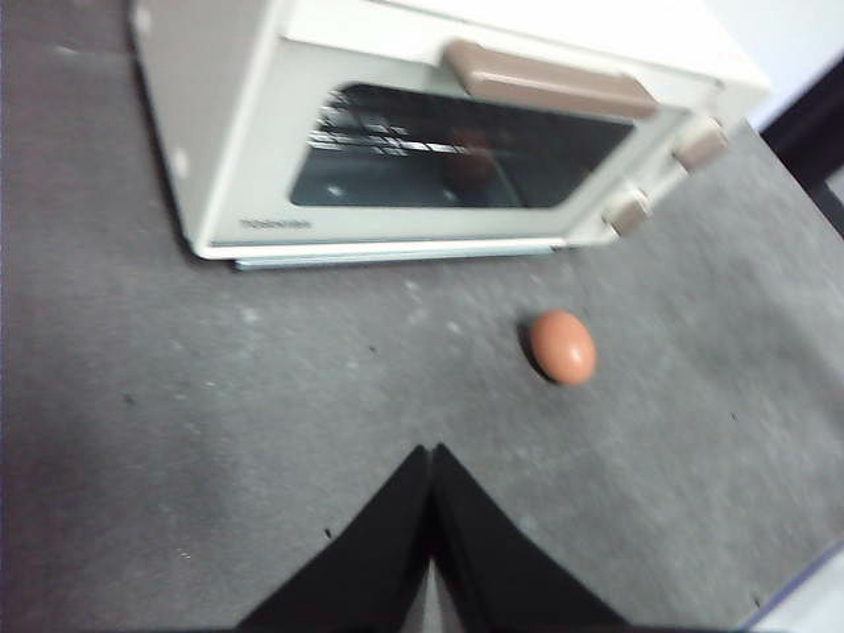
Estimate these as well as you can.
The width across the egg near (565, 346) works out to 5 cm.
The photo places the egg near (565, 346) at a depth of 44 cm.
